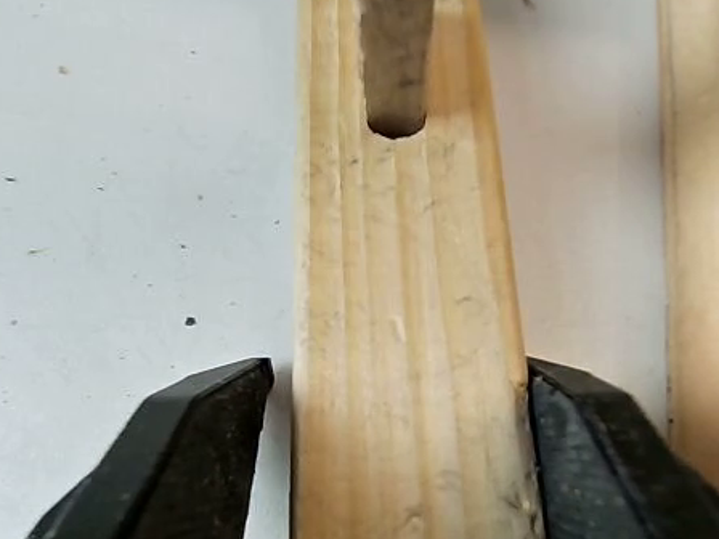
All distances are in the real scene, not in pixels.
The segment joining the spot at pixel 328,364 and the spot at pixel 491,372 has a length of 2.9 cm.
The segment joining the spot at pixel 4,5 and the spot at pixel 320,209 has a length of 10.6 cm.
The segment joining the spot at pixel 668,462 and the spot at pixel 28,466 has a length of 11.5 cm.
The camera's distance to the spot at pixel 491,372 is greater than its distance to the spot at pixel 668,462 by 2.4 cm.
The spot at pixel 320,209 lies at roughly 9.8 cm from the camera.
